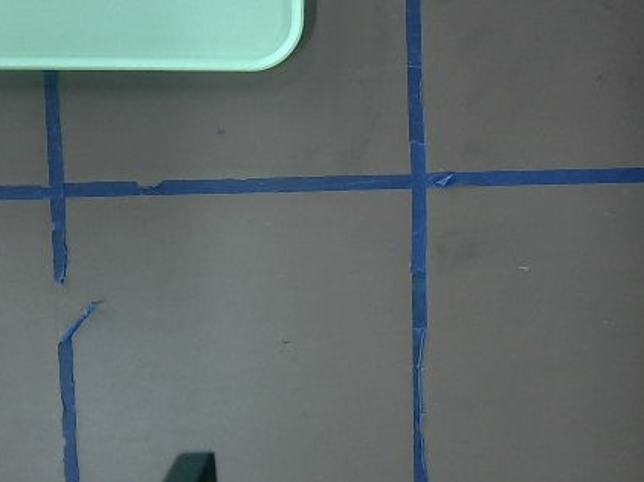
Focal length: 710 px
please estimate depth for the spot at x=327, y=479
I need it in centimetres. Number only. 50.5
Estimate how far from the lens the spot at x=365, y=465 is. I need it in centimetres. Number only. 50.2
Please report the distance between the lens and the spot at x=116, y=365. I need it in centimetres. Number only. 50.3
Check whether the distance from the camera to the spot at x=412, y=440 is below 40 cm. No
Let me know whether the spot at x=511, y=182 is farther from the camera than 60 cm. No
